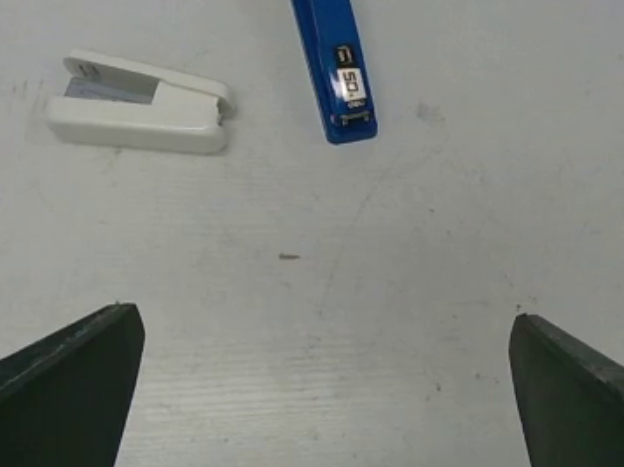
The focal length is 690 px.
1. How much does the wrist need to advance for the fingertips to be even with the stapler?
~27.4 centimeters.
